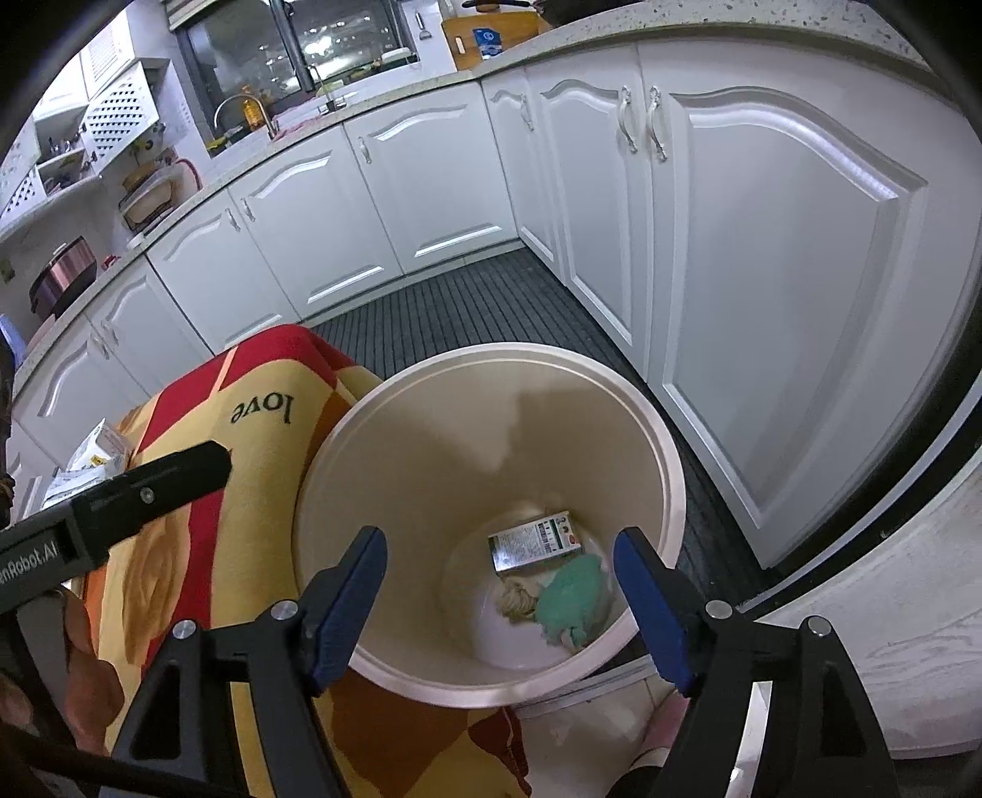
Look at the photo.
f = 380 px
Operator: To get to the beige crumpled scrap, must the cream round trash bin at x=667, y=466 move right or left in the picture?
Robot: left
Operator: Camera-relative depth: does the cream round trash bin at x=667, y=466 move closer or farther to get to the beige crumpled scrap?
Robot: farther
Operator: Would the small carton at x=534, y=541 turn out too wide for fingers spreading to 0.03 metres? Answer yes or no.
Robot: Yes
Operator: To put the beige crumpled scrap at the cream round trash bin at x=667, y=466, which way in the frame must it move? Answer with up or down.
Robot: up
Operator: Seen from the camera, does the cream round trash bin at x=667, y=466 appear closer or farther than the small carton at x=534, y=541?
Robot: closer
